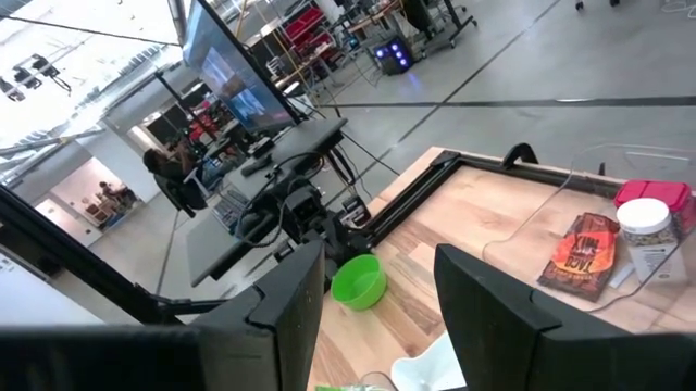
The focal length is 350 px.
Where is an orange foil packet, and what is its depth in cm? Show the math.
Location: (579, 269)
Edges: (567, 291), (609, 219)
Span in pixels = √((609 − 567)² + (291 − 219)²) = 83 px
True span ≈ 12.2 cm
Depth = focal length × true span ÷ span in pixels = 350 × 12.2 ÷ 83 = 51.4 cm
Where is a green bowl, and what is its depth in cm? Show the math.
Location: (359, 284)
Edges: (342, 302), (380, 263)
Span in pixels = √((380 − 342)² + (302 − 263)²) = 54 px
True span ≈ 11.2 cm
Depth = focal length × true span ÷ span in pixels = 350 × 11.2 ÷ 54 = 72.6 cm
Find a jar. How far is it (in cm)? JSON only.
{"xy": [644, 216], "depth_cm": 38.4}
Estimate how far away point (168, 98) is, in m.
4.885
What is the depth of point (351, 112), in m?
5.175
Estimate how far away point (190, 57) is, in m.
1.387
